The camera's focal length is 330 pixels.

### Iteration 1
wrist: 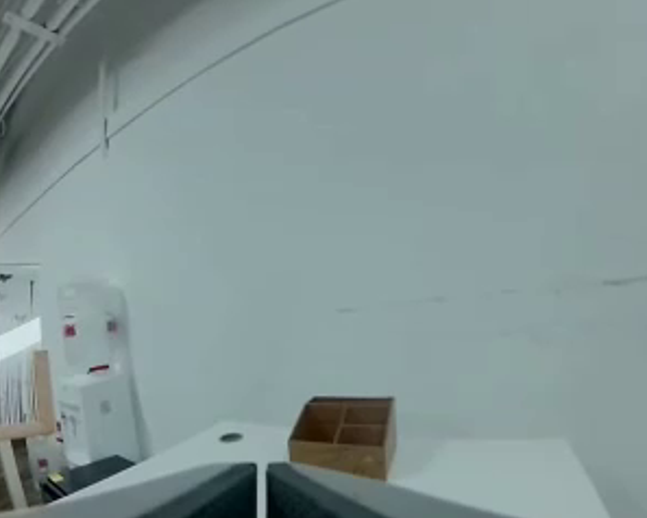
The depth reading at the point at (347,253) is 1.00 m.
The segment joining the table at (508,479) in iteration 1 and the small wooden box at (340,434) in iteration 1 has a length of 0.32 m.

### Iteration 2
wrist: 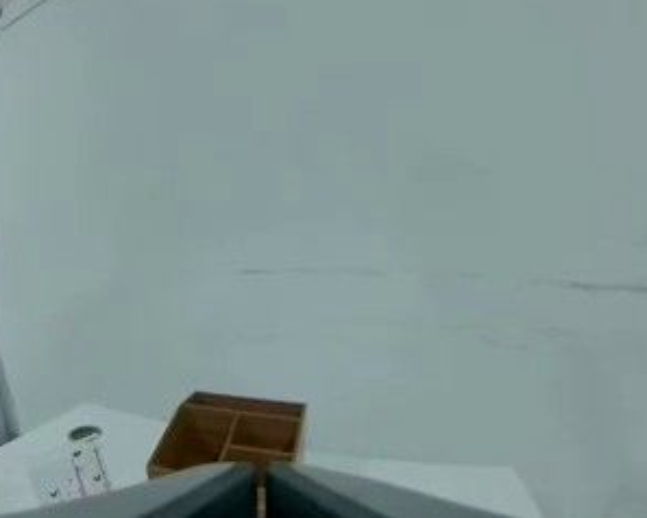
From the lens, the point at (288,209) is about 0.74 m away.
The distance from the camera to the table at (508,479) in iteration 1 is 0.48 m.
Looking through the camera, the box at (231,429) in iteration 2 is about 0.40 m away.
